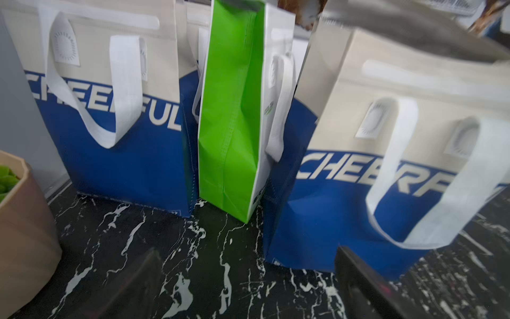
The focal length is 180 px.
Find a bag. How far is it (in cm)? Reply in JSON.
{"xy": [248, 73], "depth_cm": 19.2}
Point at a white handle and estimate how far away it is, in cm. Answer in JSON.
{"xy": [275, 143], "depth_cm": 22.0}
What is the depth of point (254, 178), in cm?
23.1
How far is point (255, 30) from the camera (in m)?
0.171
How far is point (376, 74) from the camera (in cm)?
12.9
